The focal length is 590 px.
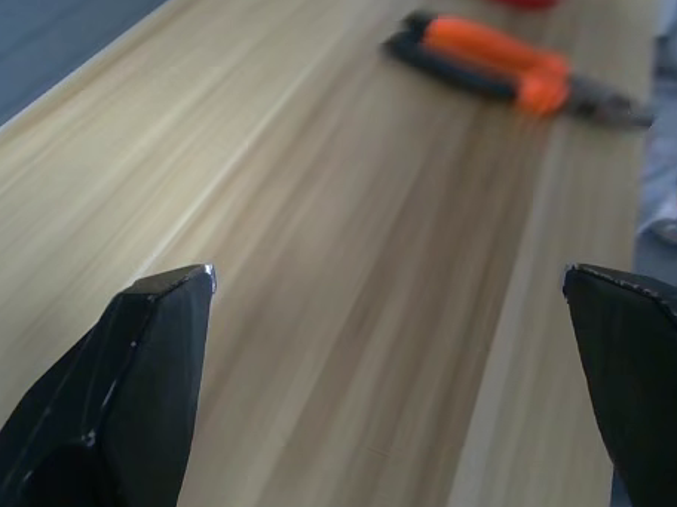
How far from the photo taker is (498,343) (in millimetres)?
257

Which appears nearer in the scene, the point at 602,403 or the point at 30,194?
the point at 602,403

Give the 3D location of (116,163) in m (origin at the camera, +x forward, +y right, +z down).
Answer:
(0.282, -0.107, -0.044)

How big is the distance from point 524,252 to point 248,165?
0.476 ft

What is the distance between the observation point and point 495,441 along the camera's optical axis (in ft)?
0.758

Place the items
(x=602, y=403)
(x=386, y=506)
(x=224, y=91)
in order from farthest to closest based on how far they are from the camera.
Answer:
(x=224, y=91) → (x=386, y=506) → (x=602, y=403)

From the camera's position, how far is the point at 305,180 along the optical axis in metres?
0.297

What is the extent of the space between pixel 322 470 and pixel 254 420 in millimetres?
31

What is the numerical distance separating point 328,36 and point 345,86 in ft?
0.169

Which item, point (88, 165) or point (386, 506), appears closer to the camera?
point (386, 506)

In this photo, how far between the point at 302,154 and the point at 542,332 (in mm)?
148

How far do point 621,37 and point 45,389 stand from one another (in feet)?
1.553

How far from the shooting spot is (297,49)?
1.186 ft

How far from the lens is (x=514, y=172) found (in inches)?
12.75

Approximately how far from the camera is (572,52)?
0.406 metres

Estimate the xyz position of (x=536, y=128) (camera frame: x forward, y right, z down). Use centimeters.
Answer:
(34.7, 11.9, -7.5)

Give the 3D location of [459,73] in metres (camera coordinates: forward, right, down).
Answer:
(0.338, 0.071, -0.106)

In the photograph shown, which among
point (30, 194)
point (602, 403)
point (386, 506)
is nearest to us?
point (602, 403)

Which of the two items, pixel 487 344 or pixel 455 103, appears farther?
pixel 455 103

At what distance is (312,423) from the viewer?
0.226m

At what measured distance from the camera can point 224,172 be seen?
0.958ft

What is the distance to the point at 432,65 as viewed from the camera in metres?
0.342

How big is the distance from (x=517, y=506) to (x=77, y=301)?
0.613ft
